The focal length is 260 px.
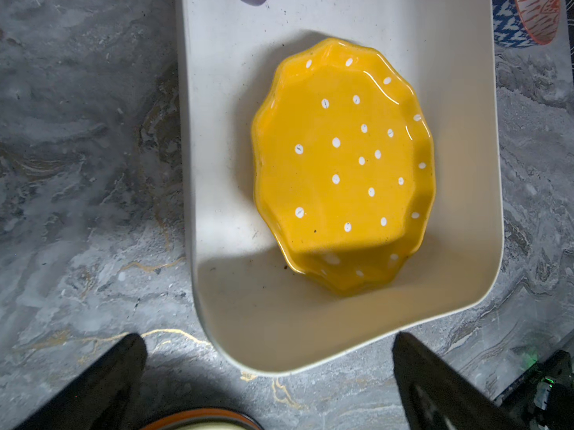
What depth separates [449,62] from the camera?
0.806 ft

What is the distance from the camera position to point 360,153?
0.757 feet

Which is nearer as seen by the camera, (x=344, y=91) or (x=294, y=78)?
(x=294, y=78)

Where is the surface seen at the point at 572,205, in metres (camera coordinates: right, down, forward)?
(0.501, -0.016, 0.494)

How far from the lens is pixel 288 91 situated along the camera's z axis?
198 mm

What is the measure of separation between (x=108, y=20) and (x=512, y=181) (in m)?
0.508

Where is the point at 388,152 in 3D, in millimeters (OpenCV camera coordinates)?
(93, -54, 246)

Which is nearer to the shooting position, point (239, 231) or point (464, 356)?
point (239, 231)

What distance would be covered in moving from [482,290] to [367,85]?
7.13 inches

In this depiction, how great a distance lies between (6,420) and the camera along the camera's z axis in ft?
0.463

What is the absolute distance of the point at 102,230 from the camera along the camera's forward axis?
15.8 centimetres

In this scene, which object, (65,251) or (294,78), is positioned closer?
(65,251)

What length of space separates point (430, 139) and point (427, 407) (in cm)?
23.1

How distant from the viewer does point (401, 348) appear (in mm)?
96

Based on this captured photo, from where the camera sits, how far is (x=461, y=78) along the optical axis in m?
0.239

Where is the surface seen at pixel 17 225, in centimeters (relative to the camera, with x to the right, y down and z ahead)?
(-15.2, 0.6, 13.9)

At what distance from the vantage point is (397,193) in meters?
0.251

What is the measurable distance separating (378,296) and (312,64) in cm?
17.6

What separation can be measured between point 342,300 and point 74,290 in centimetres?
17.7

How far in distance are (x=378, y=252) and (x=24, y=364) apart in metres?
0.251

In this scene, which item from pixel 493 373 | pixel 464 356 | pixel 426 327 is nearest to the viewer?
pixel 426 327

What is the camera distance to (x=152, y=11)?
16.7cm

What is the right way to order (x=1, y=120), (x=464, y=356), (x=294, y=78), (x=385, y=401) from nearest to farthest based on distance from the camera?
(x=1, y=120), (x=294, y=78), (x=385, y=401), (x=464, y=356)
